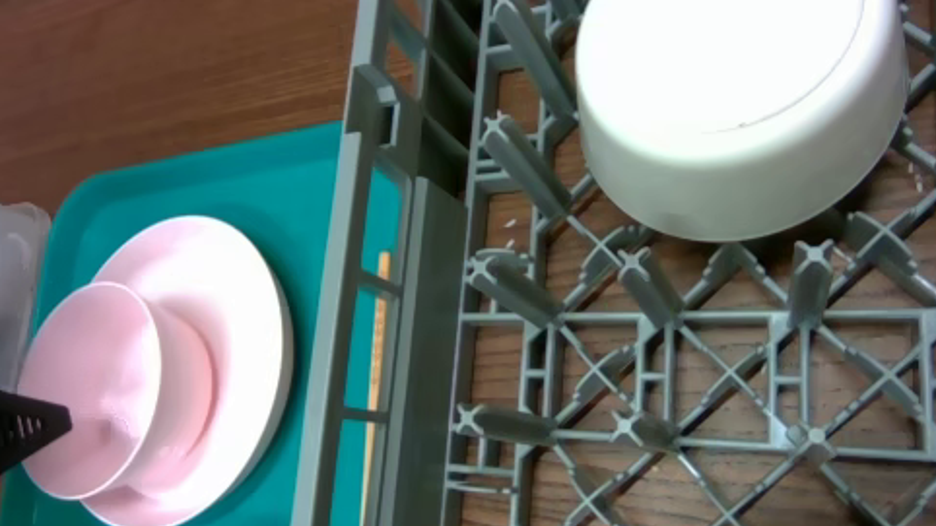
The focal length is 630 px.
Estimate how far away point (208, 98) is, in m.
0.433
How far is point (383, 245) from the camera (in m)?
0.344
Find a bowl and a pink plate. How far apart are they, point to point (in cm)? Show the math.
Bowl: pixel (119, 363), depth ~ 38.6 cm
Pink plate: pixel (189, 264), depth ~ 39.2 cm
Offset across the image ~ 7.4 cm
Depth offset = 39.2 - 38.6 = 0.6 cm
Distance = sqrt(offset across the image**2 + depth offset**2) = sqrt(7.4**2 + 0.6**2) = 7.4 cm
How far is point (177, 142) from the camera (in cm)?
43.6
